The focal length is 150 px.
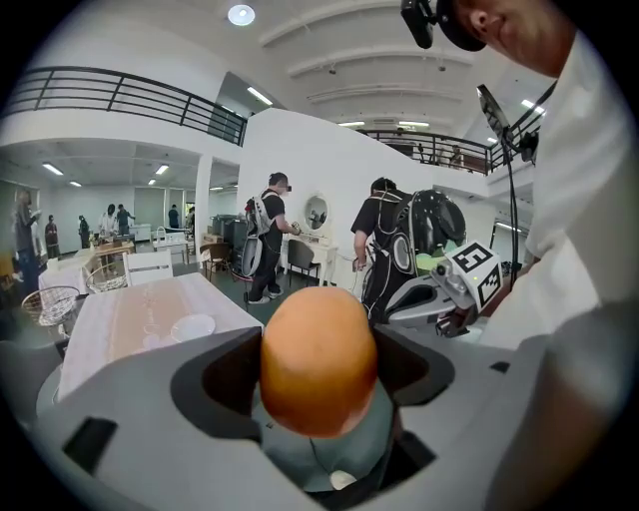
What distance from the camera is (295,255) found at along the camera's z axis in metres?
2.210

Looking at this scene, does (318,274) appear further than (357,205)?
Yes

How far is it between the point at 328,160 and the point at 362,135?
695 mm

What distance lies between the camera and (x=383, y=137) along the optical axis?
332.2 centimetres

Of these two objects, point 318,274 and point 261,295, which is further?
point 318,274

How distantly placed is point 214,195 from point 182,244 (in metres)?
5.151

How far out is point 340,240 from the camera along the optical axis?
242.2 cm

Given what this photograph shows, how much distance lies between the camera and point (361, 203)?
7.217 feet

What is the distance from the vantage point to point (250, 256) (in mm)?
1631

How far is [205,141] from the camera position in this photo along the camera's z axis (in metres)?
2.239

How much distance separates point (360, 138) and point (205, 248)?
116.59 inches

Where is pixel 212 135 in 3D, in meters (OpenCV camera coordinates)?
(-2.377, -2.656, 2.376)

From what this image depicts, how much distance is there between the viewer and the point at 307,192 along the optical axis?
254.1 centimetres

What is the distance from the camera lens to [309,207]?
255.7 centimetres

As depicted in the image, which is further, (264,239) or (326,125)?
(326,125)

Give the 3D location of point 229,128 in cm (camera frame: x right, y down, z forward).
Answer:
(-216.5, -304.0, 264.1)

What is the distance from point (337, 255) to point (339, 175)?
1330 mm
